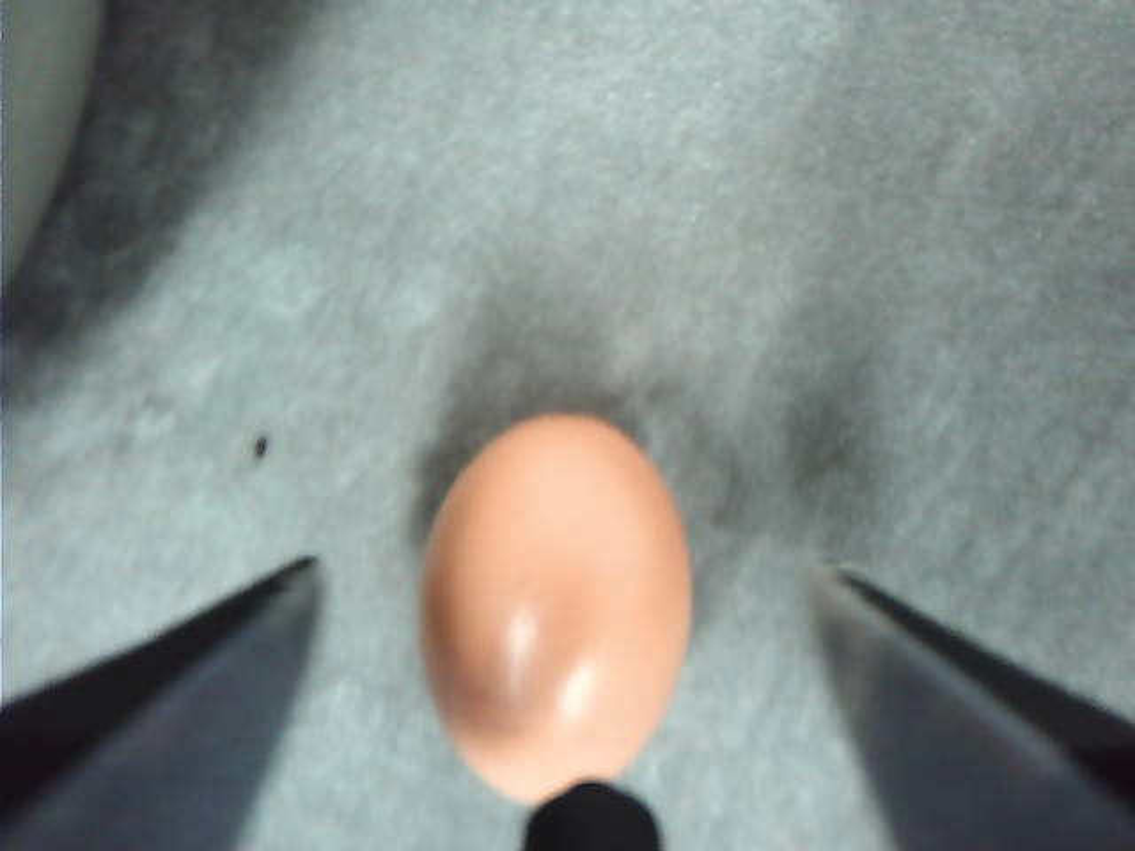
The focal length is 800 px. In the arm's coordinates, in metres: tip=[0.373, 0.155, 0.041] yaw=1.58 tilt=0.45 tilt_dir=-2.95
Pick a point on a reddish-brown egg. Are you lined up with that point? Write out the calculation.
Reddish-brown egg: pixel (554, 605)
Going straight down, the gripper lands at: (588, 614)
Error right in the picture ≈ -0.004 m
Error up in the picture ≈ 0.002 m
Picture right, in the arm's axes = (cos(yaw), sin(yaw)) = (cos(1.58), sin(1.58)) = (-0.009, 1.000)
Picture up, in the arm's axes = (-sin(yaw), cos(yaw)) = (-1.000, -0.009)
Move = error right * picture right + error up * picture up = -0.004 * (-0.009, 1.000) + 0.002 * (-1.000, -0.009) = (-0.002, -0.004) m
Target = tip + move = (0.373, 0.155) + (-0.002, -0.004) = (0.371, 0.151) m
Distance to move = sqrt((-0.002)^2 + (-0.004)^2) = 0.004 m
Lined up (within 0.02 m)? 0.004 < 0.02, so yes
